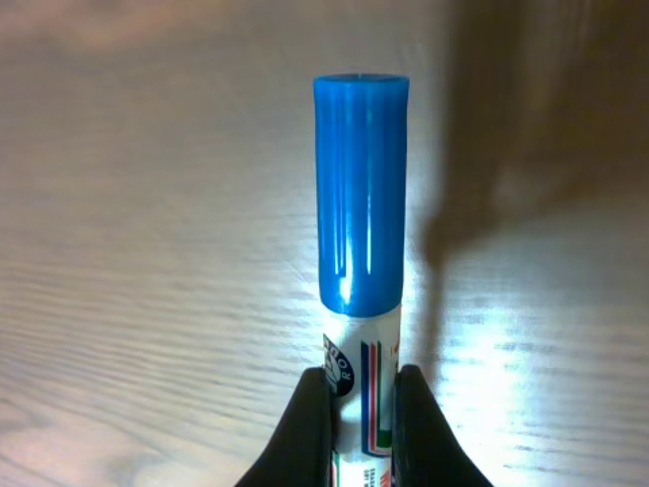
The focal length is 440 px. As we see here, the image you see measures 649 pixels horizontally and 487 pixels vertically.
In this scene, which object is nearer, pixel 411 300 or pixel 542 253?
pixel 542 253

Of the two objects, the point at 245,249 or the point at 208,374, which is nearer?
the point at 245,249

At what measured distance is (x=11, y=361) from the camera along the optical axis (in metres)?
0.245

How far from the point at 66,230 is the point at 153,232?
0.045m

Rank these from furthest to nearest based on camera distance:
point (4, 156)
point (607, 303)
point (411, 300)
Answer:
point (4, 156) > point (411, 300) > point (607, 303)

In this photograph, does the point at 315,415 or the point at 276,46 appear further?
the point at 276,46

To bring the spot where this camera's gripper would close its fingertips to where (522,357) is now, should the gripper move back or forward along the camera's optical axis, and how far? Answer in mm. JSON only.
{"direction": "forward", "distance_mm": 19}

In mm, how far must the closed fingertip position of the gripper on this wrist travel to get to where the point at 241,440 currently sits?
111

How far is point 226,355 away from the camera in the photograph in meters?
0.166

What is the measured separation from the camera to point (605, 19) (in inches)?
3.02

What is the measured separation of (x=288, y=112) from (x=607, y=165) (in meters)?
0.075

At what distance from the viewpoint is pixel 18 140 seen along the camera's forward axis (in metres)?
0.164

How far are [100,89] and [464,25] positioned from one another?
0.108 metres

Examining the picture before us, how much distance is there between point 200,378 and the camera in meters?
0.179

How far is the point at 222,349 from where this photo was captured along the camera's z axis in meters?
0.166

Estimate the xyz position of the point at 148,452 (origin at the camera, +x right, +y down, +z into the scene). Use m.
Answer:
(-0.087, 0.104, 0.225)

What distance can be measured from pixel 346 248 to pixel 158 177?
0.094 metres

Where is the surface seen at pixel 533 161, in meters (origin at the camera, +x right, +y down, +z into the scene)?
(0.046, -0.018, 0.092)

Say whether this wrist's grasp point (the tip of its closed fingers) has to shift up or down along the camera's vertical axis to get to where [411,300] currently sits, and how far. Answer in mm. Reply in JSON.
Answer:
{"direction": "up", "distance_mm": 18}

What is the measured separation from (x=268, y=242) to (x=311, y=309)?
25mm

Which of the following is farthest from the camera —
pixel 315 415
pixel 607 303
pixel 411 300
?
pixel 411 300

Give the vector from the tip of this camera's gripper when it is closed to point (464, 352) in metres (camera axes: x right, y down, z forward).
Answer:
(0.032, -0.004, 0.026)

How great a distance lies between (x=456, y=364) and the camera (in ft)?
0.404

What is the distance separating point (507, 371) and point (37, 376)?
0.778 feet

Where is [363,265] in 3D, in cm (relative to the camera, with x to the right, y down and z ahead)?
(0.6, 0.4, 7.0)

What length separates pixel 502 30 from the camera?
8.5cm

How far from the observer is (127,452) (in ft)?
0.768
